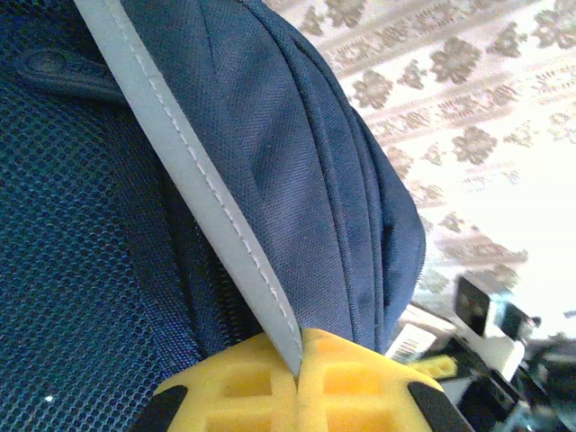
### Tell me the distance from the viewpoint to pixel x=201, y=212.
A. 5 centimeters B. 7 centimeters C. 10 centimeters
B

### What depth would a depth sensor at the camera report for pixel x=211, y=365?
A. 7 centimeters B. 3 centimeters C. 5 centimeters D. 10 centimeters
A

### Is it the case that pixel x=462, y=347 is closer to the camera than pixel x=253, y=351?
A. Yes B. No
B

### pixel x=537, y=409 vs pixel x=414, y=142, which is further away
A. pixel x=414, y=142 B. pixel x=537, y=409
A

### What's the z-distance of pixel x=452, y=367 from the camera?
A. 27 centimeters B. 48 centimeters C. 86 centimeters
A

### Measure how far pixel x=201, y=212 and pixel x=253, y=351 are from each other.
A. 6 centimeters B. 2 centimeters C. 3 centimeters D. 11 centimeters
C

